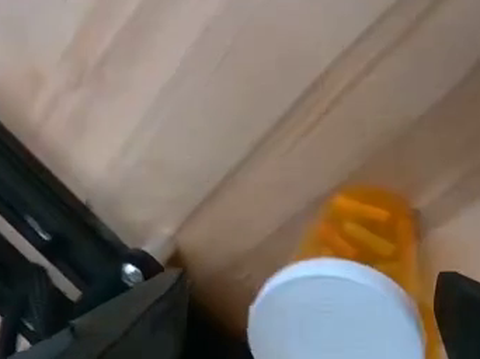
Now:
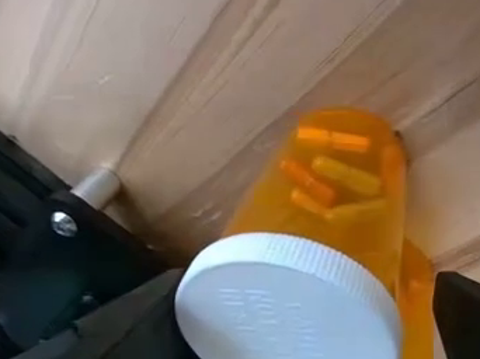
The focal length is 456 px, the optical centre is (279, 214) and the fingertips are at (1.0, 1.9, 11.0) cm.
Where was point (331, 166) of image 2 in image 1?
[358, 229]
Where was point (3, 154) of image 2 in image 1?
[80, 218]
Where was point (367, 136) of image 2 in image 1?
[387, 210]
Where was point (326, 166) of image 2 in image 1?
[353, 229]
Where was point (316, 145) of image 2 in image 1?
[347, 213]
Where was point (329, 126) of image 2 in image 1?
[358, 200]
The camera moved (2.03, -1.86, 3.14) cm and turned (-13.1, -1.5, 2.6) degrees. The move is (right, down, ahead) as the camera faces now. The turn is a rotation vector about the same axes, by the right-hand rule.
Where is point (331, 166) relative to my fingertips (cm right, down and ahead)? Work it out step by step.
Same point in image 1: (358, 229)
Lens distortion: small
Corrected for the turn = (358, 229) rotated by (13.1, 1.5, -2.6) degrees = (370, 119)
Disparity in y = 119 - 166 = -47 px
Pixels from centre = 119 - 214 = -95 px
Depth = (focal length * move down - pixels from centre * move ahead) / disparity = (456 * (-1.86) - (-95) * 3.14) / (-47) = (-848.16 - (-298.3)) / (-47) = -549.86 / (-47) = 11.7 cm
Right of the camera = (x - centre x) * depth / focal length = (331 - 279) * 11.7 / 456 = 1.3 cm
Down from the camera = (y - centre y) * depth / focal length = (166 - 214) * 11.7 / 456 = -1.2 cm
Offset = (right, down, depth) - fingertips = (1.3, -1.2, 11.7) - (1.0, 1.9, 11.0) = (0.3, -3.1, 0.7) cm
If I closed now, would that point be between the fingertips? no
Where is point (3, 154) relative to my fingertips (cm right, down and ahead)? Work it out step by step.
Same point in image 1: (80, 218)
Lens distortion: small
Corrected for the turn = (80, 218) rotated by (13.1, 1.5, -2.6) degrees = (88, 122)
Disparity in x = 88 - 3 = 85 px
Pixels from centre = 88 - 279 = -191 px
Depth = (focal length * move right - pixels from centre * move ahead) / disparity = (456 * 2.03 - (-191) * 3.14) / 85 = (925.68 - (-599.74)) / 85 = 1525.42 / 85 = 17.9 cm
Right of the camera = (x - centre x) * depth / focal length = (3 - 279) * 17.9 / 456 = -10.8 cm
Down from the camera = (y - centre y) * depth / focal length = (154 - 214) * 17.9 / 456 = -2.4 cm
Offset = (right, down, depth) - fingertips = (-10.8, -2.4, 17.9) - (1.0, 1.9, 11.0) = (-11.8, -4.3, 6.9) cm
If I closed now, would that point be between the fingertips? no
